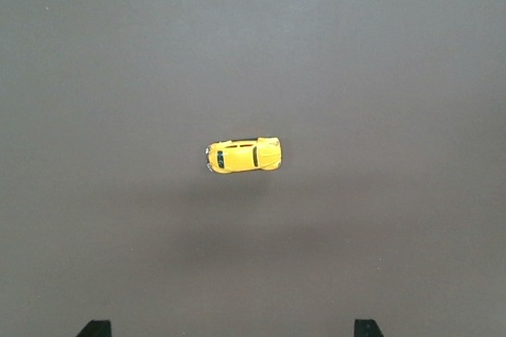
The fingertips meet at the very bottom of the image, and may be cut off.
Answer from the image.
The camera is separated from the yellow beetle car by 582 mm.
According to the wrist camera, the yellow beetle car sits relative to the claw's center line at 48 mm up.
